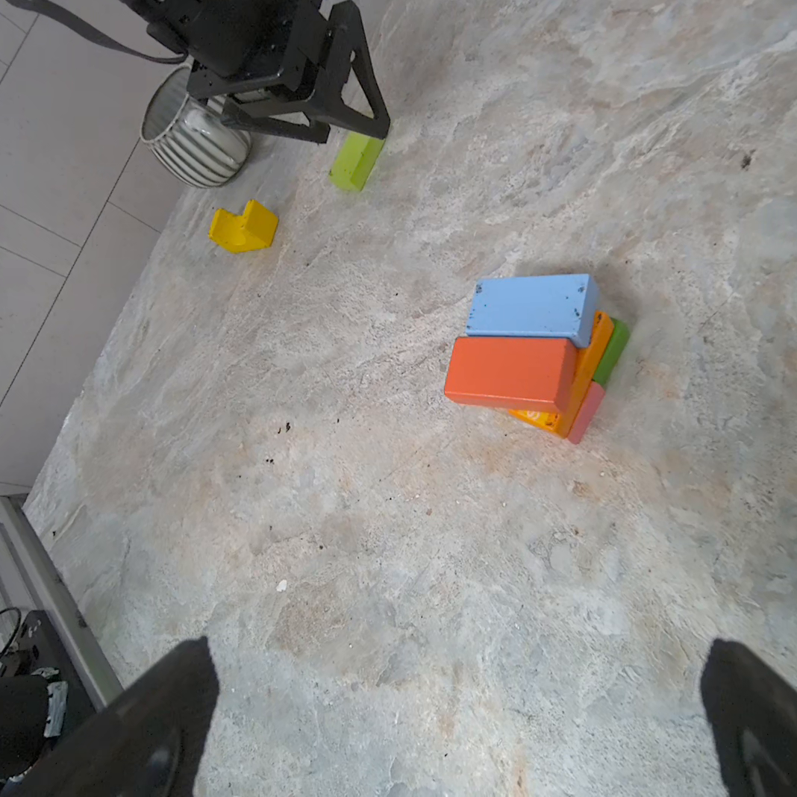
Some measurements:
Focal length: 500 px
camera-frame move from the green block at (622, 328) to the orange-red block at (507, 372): 58 millimeters to the left, 21 millimeters down and 13 millimeters back
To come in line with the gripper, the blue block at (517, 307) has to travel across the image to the left.
